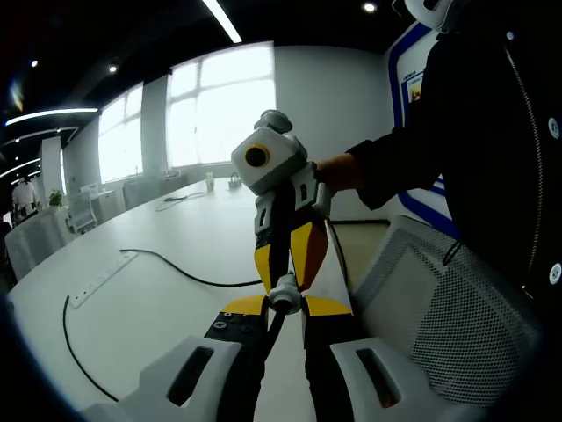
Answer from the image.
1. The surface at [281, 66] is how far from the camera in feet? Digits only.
6.3
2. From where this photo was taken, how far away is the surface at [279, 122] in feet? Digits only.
0.7
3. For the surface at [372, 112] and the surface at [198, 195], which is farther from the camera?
surface at [372, 112]
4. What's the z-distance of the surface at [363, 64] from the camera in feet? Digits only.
5.7
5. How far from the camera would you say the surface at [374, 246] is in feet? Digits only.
6.4
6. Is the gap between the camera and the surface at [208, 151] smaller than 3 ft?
Nope.
